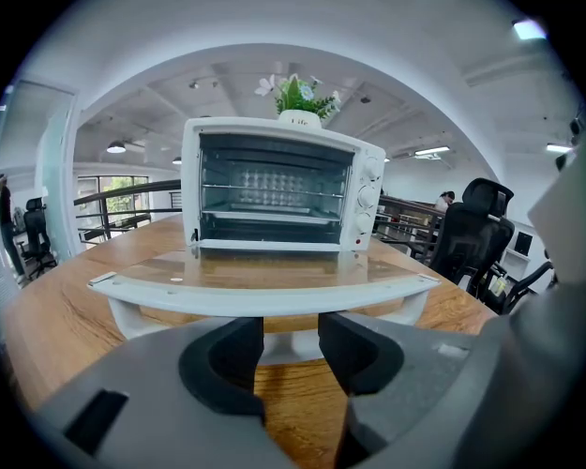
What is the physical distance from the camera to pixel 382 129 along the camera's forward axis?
10.656 feet

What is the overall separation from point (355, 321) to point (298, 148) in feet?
1.00

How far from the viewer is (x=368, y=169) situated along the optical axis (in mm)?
261

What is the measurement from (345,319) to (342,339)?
13mm

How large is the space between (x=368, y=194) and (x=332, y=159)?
11.8 centimetres

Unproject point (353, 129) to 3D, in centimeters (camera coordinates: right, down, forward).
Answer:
(189.4, -329.2, 364.5)

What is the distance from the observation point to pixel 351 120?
128.21 inches

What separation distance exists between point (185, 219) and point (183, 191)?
0.05 m

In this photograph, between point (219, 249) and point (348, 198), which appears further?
point (348, 198)

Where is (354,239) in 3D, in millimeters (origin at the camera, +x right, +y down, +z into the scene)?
(145, 12, 315)

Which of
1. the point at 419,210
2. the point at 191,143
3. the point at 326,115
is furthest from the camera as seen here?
the point at 419,210

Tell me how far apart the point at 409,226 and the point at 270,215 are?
1539mm

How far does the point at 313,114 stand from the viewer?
0.938ft

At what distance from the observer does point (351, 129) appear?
367.8 cm

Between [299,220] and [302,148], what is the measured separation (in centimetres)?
15.3

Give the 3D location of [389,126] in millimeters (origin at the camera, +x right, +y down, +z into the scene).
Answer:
(2731, -3106, 2974)

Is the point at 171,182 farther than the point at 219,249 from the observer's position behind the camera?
Yes

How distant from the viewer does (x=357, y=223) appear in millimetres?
300

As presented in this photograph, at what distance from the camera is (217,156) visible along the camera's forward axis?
276 mm

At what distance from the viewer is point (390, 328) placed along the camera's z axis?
60 mm

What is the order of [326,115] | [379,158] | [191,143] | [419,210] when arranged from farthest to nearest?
[419,210]
[326,115]
[379,158]
[191,143]

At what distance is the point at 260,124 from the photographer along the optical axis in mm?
208

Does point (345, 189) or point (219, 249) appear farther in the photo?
point (345, 189)
